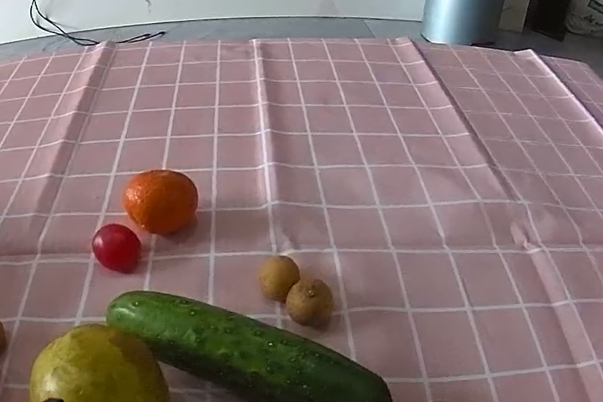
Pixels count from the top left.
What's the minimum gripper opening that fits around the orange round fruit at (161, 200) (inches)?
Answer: 1.8 inches
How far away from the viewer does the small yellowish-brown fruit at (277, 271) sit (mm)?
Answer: 305 millimetres
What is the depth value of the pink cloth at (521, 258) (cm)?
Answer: 33.6 centimetres
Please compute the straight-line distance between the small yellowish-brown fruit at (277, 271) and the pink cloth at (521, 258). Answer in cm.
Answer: 17.3 centimetres
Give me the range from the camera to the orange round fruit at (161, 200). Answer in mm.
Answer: 325 millimetres
